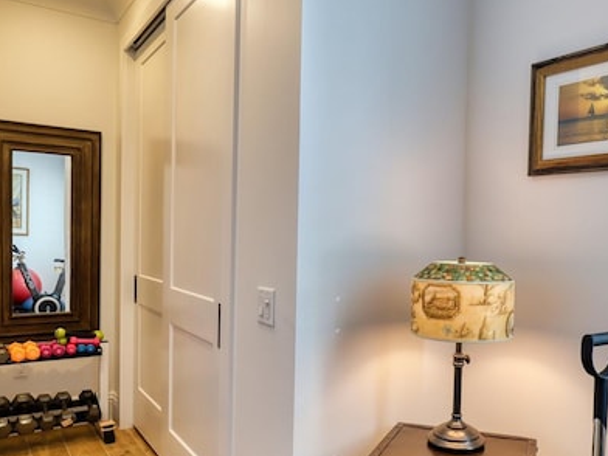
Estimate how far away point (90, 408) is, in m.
3.216
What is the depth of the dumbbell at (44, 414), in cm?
310.5
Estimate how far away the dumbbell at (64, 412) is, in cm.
316.2
